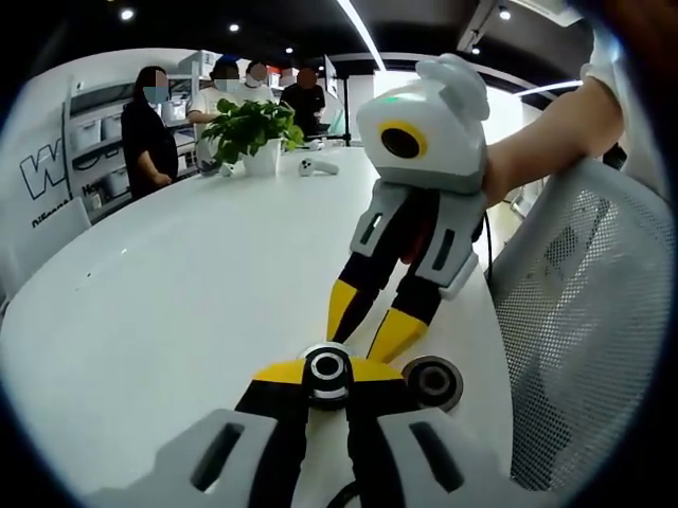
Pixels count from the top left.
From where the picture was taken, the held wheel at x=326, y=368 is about 12.7 cm away.
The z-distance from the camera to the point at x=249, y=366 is 13.8 cm.
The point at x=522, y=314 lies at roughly 15.2 cm from the camera.
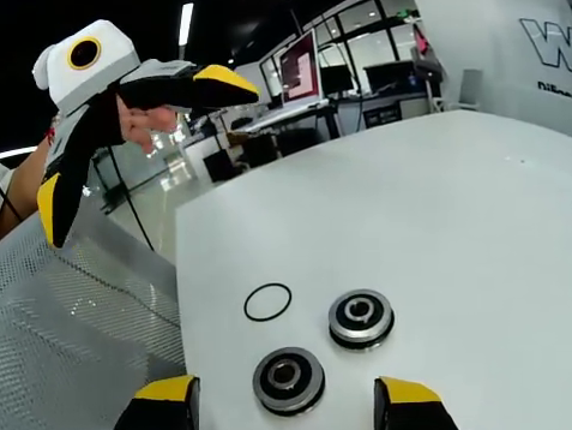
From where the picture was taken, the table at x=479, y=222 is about 21.2 cm away.
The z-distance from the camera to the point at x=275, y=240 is 29.6 cm.
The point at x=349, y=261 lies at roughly 22.5 cm from the camera.
